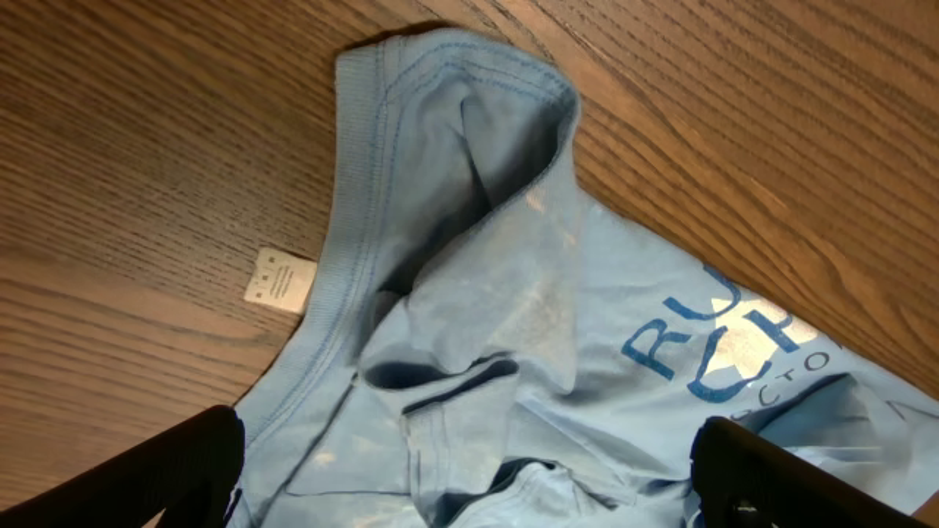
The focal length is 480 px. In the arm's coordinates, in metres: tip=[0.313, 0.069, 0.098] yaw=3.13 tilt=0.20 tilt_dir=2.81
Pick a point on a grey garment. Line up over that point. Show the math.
Grey garment: pixel (520, 351)
Going straight down, the gripper lands at: (419, 218)
Gap right in the image: about 0.040 m
Gap up in the image: about -0.059 m
Image right, in the arm's axes = (cos(yaw), sin(yaw)) = (cos(3.13), sin(3.13)) = (-1.000, 0.012)
Image up, in the arm's axes = (-sin(yaw), cos(yaw)) = (-0.012, -1.000)
Move = gap right * image right + gap up * image up = 0.040 * (-1.000, 0.012) + (-0.059) * (-0.012, -1.000) = (-0.039, 0.059) m
Target = tip + move = (0.313, 0.069) + (-0.039, 0.059) = (0.274, 0.128) m
Distance to move = sqrt((-0.039)^2 + 0.059^2) = 0.071 m
Already lined up (within 0.02 m)? 0.071 >= 0.02, so no
